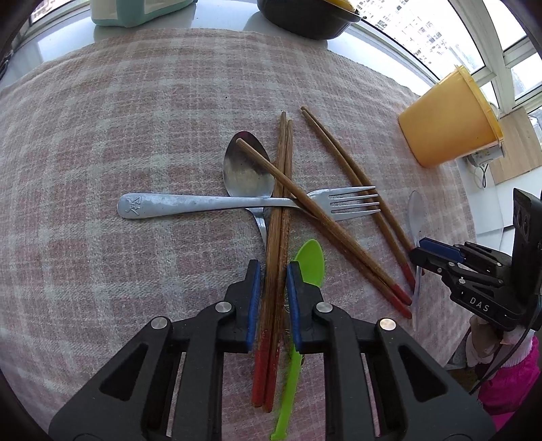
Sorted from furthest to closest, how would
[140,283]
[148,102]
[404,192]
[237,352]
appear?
[404,192] → [148,102] → [140,283] → [237,352]

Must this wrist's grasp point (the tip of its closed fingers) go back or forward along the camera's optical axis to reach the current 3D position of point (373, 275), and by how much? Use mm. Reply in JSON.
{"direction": "forward", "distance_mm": 26}

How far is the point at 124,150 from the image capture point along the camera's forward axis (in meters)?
0.111

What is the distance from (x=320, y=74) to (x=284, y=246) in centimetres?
20.4

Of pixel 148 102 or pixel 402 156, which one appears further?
pixel 402 156

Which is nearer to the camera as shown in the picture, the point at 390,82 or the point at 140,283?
the point at 140,283

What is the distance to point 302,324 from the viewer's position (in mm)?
68

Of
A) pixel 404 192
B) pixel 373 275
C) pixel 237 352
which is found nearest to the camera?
pixel 237 352

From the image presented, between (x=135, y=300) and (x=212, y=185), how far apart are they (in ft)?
0.286

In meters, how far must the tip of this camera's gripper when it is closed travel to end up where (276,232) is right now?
0.024

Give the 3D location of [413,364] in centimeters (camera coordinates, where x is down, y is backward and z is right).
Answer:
(4.8, -4.2, 4.5)

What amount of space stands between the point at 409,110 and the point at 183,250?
0.322 metres

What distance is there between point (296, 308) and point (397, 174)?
8.09 inches

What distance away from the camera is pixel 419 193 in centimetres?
22.0

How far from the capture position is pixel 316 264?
134mm

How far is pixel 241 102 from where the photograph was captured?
152 mm

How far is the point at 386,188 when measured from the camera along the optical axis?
19.3 cm

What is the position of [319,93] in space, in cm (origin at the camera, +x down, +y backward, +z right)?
(-12.8, -19.0, 5.1)

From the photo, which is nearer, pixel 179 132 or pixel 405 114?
pixel 179 132

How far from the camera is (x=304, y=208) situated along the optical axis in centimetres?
14.2

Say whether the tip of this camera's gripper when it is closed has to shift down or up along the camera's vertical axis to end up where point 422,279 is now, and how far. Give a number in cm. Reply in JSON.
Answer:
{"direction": "down", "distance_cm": 4.0}

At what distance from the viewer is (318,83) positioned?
0.641ft

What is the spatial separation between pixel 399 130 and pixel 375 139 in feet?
0.268

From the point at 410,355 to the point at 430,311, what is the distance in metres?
0.226

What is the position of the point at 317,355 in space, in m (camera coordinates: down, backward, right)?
(0.104, -0.127, 0.034)

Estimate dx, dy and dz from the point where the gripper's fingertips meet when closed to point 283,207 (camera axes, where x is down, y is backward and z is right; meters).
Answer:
(-0.040, -0.007, 0.008)

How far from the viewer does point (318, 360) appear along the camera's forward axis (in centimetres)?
12.6
